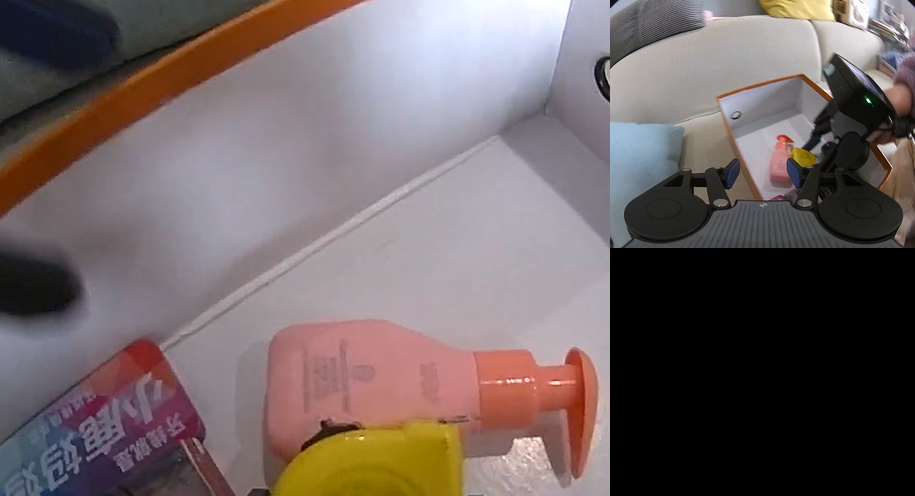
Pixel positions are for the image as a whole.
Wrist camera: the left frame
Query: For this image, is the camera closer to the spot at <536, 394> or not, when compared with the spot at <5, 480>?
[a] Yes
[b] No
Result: [a]
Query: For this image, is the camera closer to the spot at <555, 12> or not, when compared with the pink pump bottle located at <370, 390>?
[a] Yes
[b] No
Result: [b]
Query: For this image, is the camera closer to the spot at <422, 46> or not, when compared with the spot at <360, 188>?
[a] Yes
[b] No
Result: [a]
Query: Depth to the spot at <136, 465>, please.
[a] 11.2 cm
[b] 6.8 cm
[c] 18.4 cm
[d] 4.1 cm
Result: [c]
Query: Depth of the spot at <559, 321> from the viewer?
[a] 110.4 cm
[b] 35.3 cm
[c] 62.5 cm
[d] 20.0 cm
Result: [d]
